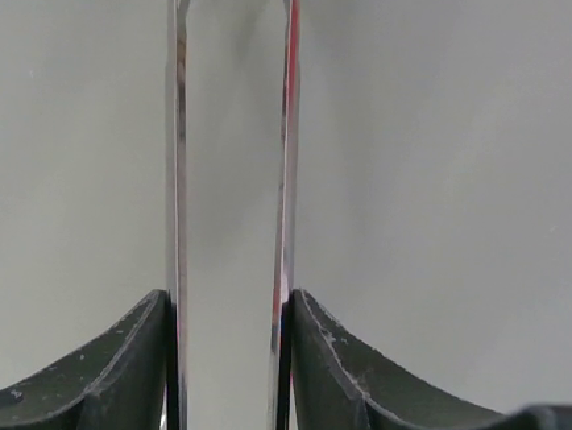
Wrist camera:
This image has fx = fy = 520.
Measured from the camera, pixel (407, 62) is 0.22 m away.
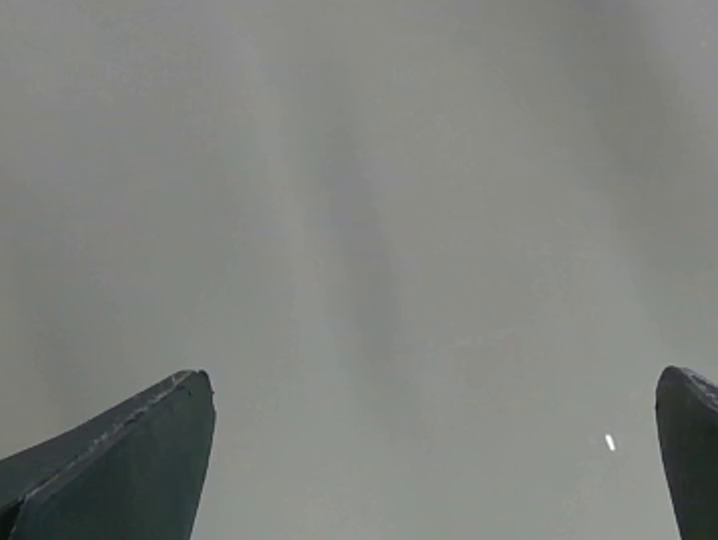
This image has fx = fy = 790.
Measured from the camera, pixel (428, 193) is 0.36 m away.
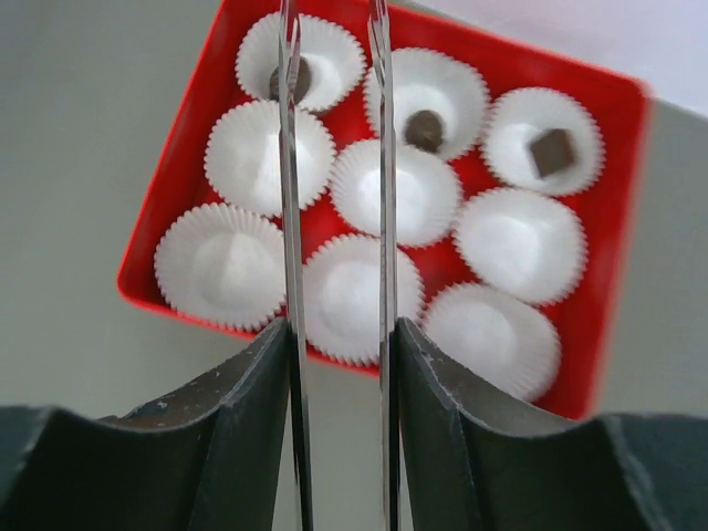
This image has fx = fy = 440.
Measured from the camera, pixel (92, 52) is 0.30 m away.
